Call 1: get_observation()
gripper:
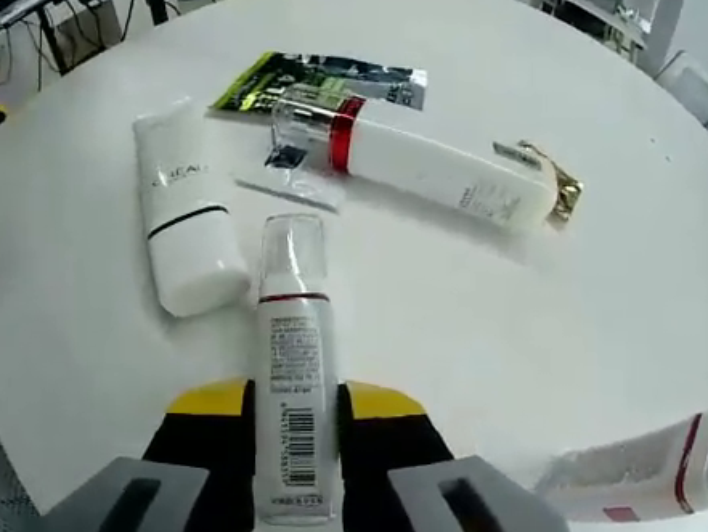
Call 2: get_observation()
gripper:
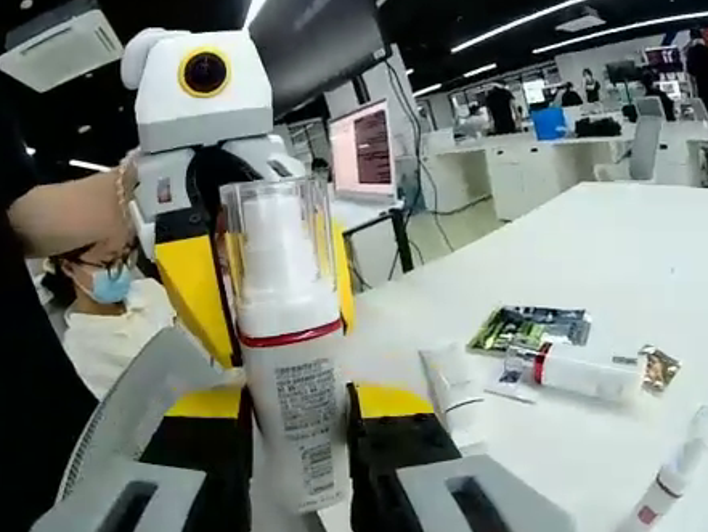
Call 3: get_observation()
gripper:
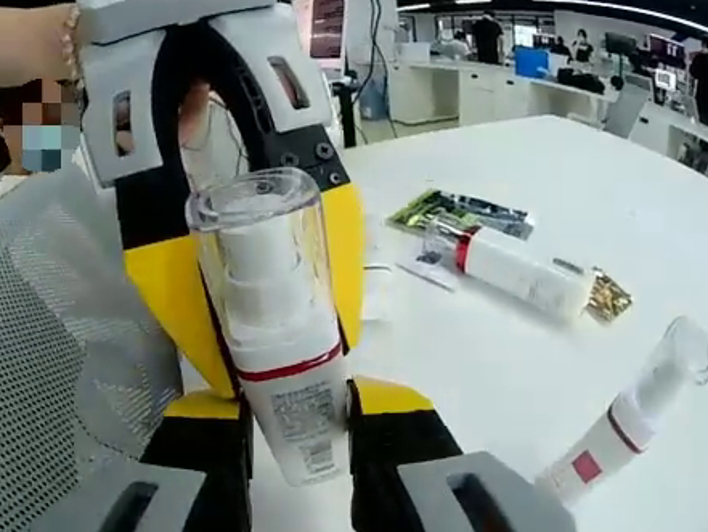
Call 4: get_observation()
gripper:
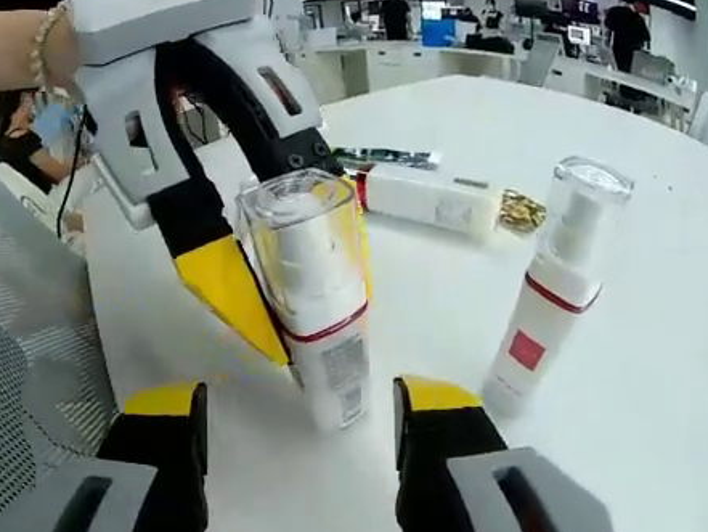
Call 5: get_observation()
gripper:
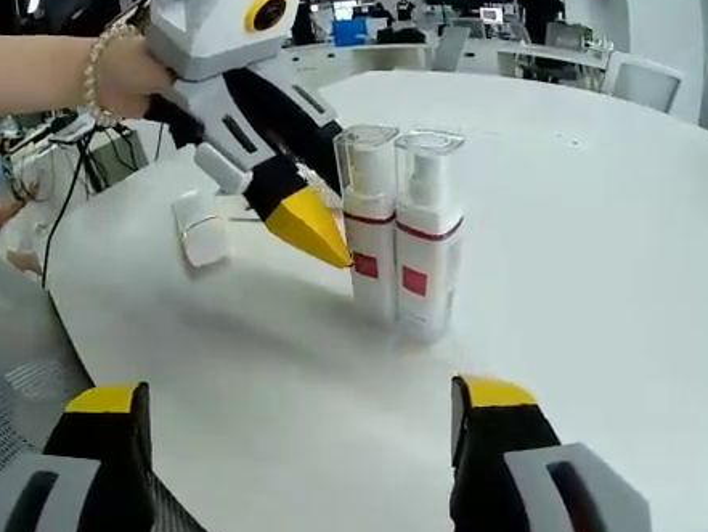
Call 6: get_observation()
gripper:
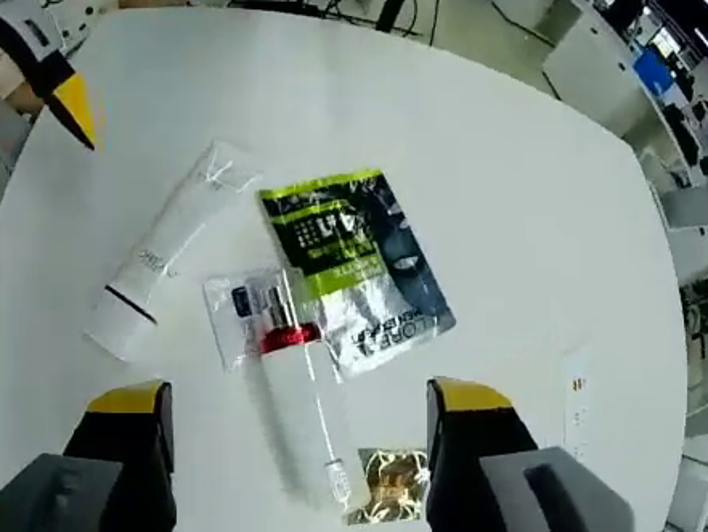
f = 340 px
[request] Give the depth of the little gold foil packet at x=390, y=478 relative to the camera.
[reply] Close to 22.5 centimetres.
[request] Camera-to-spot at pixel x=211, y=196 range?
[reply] Maybe 23.2 centimetres.
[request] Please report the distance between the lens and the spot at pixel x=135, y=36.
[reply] I'd say 27.7 centimetres.
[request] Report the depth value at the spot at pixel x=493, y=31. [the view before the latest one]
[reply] Around 317.1 centimetres.
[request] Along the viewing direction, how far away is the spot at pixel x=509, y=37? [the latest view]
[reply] It's roughly 225.1 centimetres from the lens.
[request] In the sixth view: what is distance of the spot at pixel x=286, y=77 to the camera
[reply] The depth is 31.9 centimetres.
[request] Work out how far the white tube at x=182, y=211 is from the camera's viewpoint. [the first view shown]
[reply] I'd estimate 13.7 centimetres.
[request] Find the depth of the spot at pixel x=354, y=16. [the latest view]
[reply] 158.2 centimetres, roughly.
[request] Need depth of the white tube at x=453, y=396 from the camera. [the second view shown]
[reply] Maybe 31.9 centimetres.
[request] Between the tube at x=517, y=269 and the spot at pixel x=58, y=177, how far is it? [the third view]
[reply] Around 42.1 centimetres, point to point.
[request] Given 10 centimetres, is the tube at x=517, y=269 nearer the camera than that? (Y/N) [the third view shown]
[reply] N
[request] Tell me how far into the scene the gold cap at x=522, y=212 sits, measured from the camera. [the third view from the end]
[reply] It's 29.4 centimetres away.
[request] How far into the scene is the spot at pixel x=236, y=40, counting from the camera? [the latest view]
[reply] Roughly 31.8 centimetres from the viewpoint.
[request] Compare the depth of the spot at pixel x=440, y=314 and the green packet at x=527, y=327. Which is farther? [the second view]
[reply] The spot at pixel x=440, y=314 is deeper.
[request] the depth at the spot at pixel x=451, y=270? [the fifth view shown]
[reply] Maybe 17.1 centimetres.
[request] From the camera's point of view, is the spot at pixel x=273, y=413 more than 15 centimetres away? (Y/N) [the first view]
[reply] N
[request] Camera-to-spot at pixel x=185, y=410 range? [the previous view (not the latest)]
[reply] Estimated at 17.7 centimetres.
